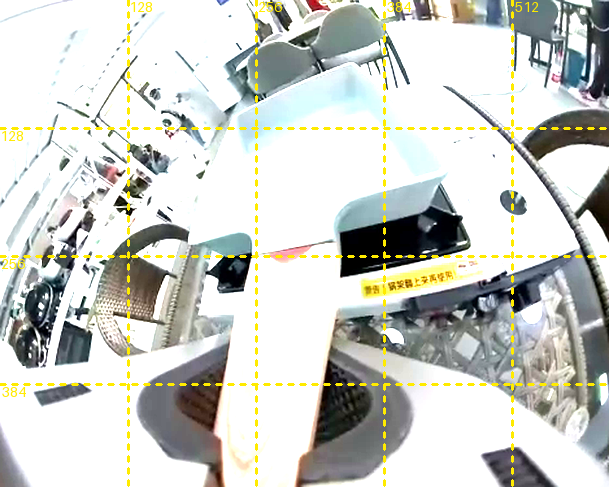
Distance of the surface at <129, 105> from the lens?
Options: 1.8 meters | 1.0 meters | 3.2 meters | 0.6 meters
3.2 meters
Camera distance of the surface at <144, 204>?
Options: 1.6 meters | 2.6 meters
1.6 meters
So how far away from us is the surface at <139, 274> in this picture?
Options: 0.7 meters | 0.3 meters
0.7 meters
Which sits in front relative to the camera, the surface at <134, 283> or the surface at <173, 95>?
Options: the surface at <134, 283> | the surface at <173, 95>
the surface at <134, 283>
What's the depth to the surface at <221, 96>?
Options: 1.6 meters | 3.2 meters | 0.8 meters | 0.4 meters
3.2 meters
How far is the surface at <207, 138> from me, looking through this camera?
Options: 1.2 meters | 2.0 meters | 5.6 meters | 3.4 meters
3.4 meters
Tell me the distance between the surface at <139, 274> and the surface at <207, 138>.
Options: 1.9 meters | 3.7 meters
3.7 meters
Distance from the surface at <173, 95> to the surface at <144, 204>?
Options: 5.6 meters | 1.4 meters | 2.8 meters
2.8 meters
